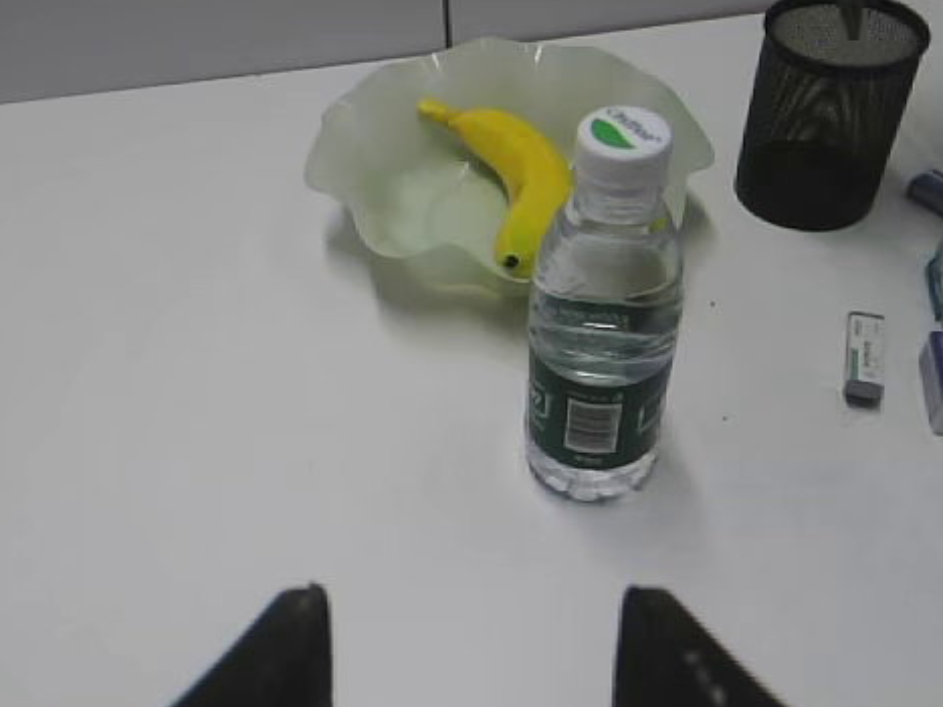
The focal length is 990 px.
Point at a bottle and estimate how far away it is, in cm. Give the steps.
Location: (606, 277)
Endpoints: (530, 302), (681, 305)
Span in pixels = sqrt((681 - 530)^2 + (305 - 302)^2) = 151 px
Physical span ≈ 5.5 cm
Distance = focal length * physical span / span in pixels = 990 * 5.5 / 151 = 36.1 cm
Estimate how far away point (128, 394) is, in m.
0.489
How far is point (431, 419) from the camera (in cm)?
47.1
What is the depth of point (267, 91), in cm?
68.1
